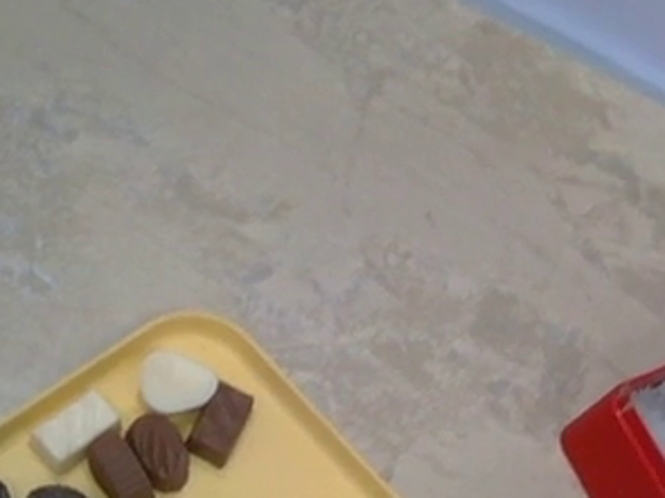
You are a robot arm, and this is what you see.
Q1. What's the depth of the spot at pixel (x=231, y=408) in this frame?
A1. Maybe 443 millimeters.

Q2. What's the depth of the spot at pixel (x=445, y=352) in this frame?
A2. Maybe 513 millimeters.

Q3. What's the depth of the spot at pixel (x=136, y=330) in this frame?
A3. Maybe 467 millimeters.

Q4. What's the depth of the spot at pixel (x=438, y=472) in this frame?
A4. Maybe 473 millimeters.

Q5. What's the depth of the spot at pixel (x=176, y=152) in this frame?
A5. Maybe 533 millimeters.

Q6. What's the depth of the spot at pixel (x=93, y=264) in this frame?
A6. Maybe 483 millimeters.

